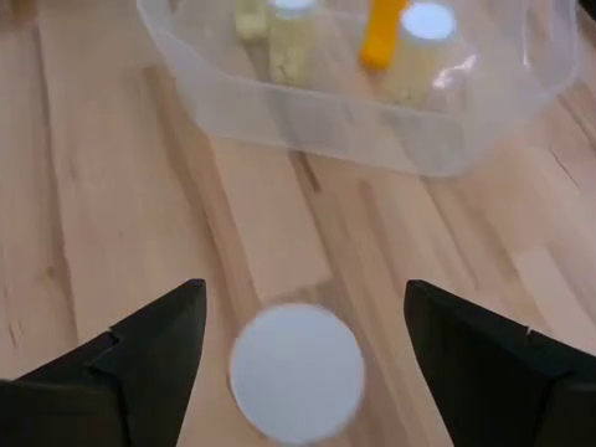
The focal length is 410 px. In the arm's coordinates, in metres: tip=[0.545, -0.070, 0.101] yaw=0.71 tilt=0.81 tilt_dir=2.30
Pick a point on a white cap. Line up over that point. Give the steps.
White cap: at (428, 24)
Spot straight below the gripper: (304, 325)
Offset right in the image ≈ 0.067 m
Offset up in the image ≈ 0.152 m
Image right, in the arm's axes = (cos(yaw), sin(yaw)) = (cos(0.71), sin(0.71)) = (0.758, 0.652)
Image up, in the arm's axes = (-sin(yaw), cos(yaw)) = (-0.652, 0.758)
Move = offset right × image right + offset up × image up = 0.067 × (0.758, 0.652) + 0.152 × (-0.652, 0.758) = (-0.048, 0.159) m
Goal = tip + move = (0.545, -0.070) + (-0.048, 0.159) = (0.497, 0.089) m
Length of the move = √((-0.048)² + 0.159²) = 0.166 m
Lined up already (within 0.02 m)? 0.166 ≥ 0.02, so no
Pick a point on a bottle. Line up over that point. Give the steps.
Bottle: at (291, 42)
Spot straight below the gripper: (304, 325)
Offset right in the image ≈ -0.002 m
Offset up in the image ≈ 0.168 m
Image right, in the arm's axes = (cos(yaw), sin(yaw)) = (cos(0.71), sin(0.71)) = (0.758, 0.652)
Image up, in the arm's axes = (-sin(yaw), cos(yaw)) = (-0.652, 0.758)
Move = offset right × image right + offset up × image up = -0.002 × (0.758, 0.652) + 0.168 × (-0.652, 0.758) = (-0.111, 0.126) m
Goal = tip + move = (0.545, -0.070) + (-0.111, 0.126) = (0.434, 0.056) m
Length of the move = √((-0.111)² + 0.126²) = 0.168 m
Lined up already (within 0.02 m)? 0.168 ≥ 0.02, so no
